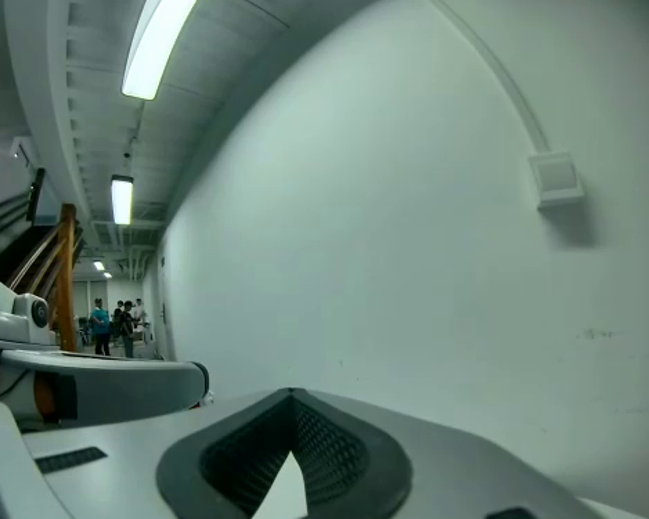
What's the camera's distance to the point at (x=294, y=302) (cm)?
Looks like 69.3cm.
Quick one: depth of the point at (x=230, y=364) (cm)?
The camera is 99.2cm from the point at (x=230, y=364).
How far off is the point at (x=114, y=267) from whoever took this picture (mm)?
Depth: 2914mm.
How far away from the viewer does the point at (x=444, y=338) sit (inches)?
Approximately 15.6in.
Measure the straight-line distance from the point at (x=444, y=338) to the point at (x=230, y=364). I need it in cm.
roughly 106.4cm
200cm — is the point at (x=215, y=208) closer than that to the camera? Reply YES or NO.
YES
